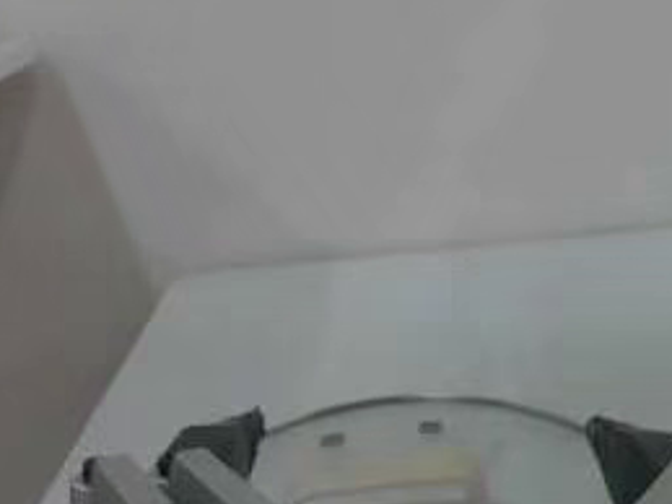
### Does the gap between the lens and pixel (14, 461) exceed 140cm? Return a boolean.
False

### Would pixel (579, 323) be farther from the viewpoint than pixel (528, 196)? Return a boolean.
False

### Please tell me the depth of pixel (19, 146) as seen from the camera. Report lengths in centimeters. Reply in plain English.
70.6cm, roughly.

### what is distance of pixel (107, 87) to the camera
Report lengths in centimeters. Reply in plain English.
That's 67.8cm.

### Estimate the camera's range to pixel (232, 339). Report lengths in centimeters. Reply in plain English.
Its depth is about 60.9cm.

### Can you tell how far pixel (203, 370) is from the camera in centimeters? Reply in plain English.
Maybe 57.9cm.

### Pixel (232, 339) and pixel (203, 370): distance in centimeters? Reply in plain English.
It's about 3.8cm.

